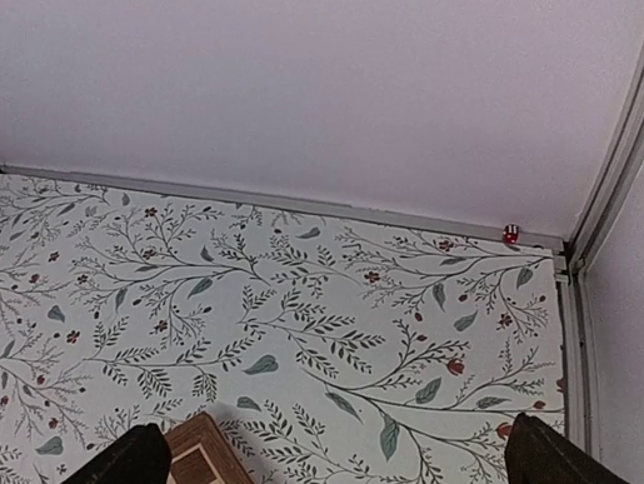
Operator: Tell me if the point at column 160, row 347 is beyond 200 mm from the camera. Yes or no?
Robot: Yes.
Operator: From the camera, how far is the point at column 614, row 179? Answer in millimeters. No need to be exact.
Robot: 370
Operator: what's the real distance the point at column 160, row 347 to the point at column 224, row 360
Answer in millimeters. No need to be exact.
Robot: 69
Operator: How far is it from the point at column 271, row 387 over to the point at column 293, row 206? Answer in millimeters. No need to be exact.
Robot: 229
